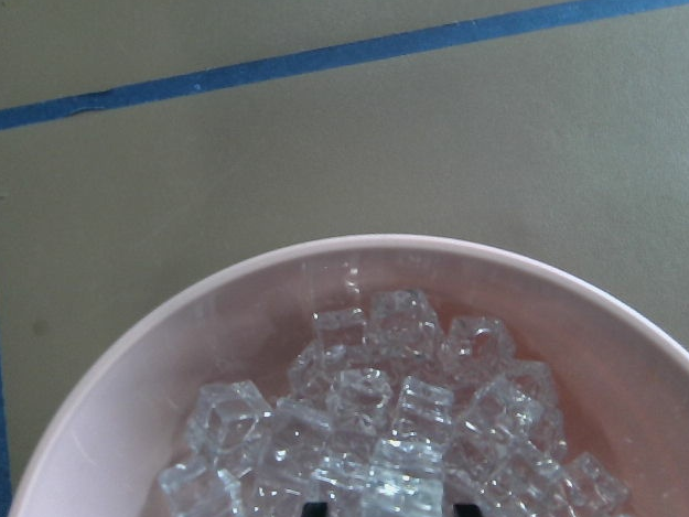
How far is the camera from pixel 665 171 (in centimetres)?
21.7

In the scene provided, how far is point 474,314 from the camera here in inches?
7.02

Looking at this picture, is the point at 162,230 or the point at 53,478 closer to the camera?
the point at 53,478

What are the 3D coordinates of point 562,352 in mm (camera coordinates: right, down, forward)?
(74, 32, 173)

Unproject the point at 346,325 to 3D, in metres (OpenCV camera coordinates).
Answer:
(0.001, 0.024, 0.184)

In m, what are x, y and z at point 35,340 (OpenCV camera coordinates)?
(-0.146, 0.039, 0.241)

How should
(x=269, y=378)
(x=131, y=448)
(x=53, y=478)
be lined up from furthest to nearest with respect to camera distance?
(x=269, y=378)
(x=131, y=448)
(x=53, y=478)

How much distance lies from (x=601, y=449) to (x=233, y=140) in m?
0.197

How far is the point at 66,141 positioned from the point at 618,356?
252 mm

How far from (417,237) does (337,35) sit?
0.100 meters

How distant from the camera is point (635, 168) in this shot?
21.8 cm

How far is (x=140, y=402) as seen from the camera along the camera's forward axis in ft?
0.522

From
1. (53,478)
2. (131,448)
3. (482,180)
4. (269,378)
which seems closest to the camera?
(53,478)

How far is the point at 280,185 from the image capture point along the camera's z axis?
0.765 feet

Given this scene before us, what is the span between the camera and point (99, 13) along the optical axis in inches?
9.71

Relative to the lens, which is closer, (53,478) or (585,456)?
(53,478)

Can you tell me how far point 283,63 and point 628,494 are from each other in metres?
0.223

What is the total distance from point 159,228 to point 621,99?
0.704 feet

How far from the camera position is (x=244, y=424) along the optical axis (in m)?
0.188

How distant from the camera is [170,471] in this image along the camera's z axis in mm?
185

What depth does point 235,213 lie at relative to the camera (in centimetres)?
23.5

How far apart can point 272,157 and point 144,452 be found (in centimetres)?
13.3

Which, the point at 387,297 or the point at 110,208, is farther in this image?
the point at 110,208
